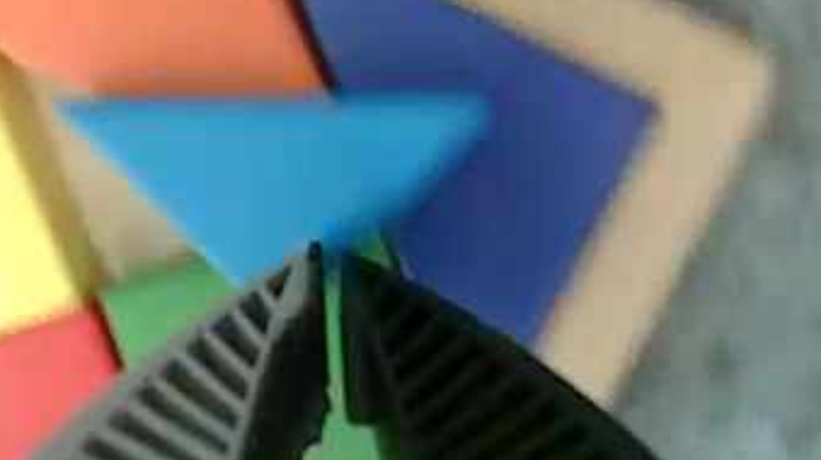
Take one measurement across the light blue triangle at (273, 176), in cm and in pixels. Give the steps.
Actual span ≈ 2.0 cm
Edges: (272, 97), (276, 267)
Span in pixels = √((276 − 272)² + (267 − 97)²) = 170 px
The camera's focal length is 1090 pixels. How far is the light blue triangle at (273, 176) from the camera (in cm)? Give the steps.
Distance from the camera = focal length × actual span / span in pixels = 1090 × 2.0 / 170 = 12.8 cm
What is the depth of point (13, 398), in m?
0.138
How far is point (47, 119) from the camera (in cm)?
13.6
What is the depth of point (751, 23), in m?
0.129
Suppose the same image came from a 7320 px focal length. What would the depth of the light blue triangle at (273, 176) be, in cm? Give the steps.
Distance from the camera = focal length × actual span / span in pixels = 7320 × 2.0 / 170 = 86.1 cm
